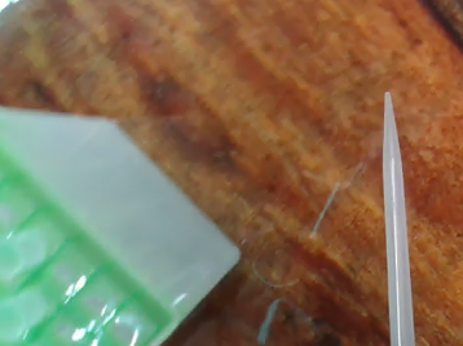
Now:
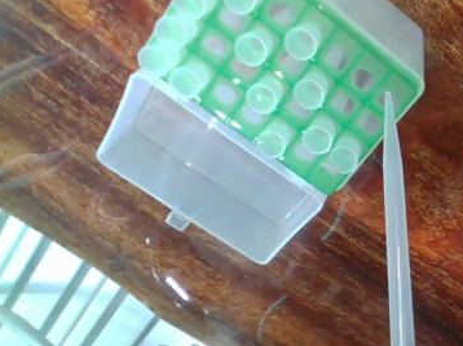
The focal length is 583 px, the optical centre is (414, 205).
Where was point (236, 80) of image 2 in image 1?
out of view
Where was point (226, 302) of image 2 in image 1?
out of view
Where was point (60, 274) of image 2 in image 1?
out of view
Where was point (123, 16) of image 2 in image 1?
out of view
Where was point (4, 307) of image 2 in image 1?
out of view
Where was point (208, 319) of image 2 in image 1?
out of view
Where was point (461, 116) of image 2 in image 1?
[293, 337]
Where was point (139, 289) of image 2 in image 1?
out of view
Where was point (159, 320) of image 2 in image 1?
out of view
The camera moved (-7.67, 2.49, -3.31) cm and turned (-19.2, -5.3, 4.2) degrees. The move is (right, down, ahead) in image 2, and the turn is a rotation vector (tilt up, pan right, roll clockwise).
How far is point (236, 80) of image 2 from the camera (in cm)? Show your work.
Match in image 1: out of view, so can't triangulate
Estimated depth ≈ 29.1 cm
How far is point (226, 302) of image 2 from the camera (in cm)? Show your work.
Match in image 1: out of view, so can't triangulate
Estimated depth ≈ 53.5 cm
